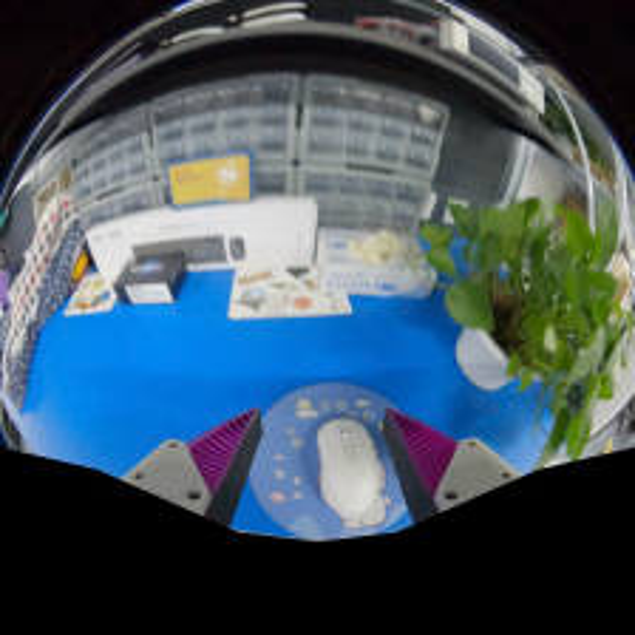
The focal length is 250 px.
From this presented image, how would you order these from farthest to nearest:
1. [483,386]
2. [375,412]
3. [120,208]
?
[120,208], [483,386], [375,412]

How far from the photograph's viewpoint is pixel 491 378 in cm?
29.9

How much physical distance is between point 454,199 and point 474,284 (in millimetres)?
533

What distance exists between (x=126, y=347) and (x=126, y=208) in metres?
0.31

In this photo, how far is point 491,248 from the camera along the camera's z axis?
23.0 cm

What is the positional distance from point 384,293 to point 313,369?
0.681 feet

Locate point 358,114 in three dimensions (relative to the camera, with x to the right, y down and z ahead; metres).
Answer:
(0.071, -0.353, 0.319)

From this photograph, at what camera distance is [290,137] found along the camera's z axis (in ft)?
1.14

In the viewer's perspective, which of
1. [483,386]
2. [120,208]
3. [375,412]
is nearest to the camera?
[375,412]

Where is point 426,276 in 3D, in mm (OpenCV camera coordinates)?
(199, -74, 422)

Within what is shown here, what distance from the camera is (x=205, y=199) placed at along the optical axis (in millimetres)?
358

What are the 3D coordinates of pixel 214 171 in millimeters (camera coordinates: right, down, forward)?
(-167, -233, 322)

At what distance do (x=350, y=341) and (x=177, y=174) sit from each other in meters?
0.40

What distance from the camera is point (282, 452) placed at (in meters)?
0.26

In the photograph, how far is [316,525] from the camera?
0.654 feet

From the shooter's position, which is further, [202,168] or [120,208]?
[120,208]

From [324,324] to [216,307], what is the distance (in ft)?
0.62

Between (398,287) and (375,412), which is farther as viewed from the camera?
(398,287)

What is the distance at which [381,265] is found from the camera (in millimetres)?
411

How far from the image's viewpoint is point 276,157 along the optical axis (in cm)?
37.4

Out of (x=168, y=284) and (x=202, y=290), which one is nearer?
(x=168, y=284)

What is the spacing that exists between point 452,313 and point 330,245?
0.830ft

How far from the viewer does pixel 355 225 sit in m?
0.51
